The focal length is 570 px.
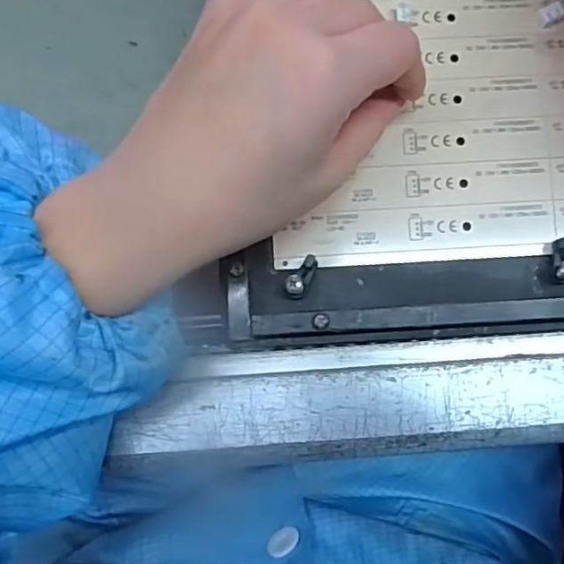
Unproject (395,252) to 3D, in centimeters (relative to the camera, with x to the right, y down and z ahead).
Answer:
(5.5, -1.3, 25.8)

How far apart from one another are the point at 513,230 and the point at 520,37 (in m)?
0.09

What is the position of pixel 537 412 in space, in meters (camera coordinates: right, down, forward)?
(0.113, 0.057, 0.233)

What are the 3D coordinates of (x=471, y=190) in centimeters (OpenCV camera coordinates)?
(9.1, -4.2, 25.8)

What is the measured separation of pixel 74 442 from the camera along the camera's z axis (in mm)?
226

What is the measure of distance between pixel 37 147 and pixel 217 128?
0.08 metres

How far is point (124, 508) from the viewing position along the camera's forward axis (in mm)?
480

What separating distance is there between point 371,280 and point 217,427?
9.3 centimetres

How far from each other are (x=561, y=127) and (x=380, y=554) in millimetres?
244

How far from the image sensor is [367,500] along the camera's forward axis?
0.43 meters

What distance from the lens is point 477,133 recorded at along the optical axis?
0.26 metres

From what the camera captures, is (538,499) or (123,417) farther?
(538,499)

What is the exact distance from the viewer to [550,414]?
0.764 ft

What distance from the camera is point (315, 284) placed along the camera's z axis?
261mm

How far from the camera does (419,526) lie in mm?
418

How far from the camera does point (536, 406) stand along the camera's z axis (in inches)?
9.22

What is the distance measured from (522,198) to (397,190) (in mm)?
59

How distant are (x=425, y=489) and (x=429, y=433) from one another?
22.0cm

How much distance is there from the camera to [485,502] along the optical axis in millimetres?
432
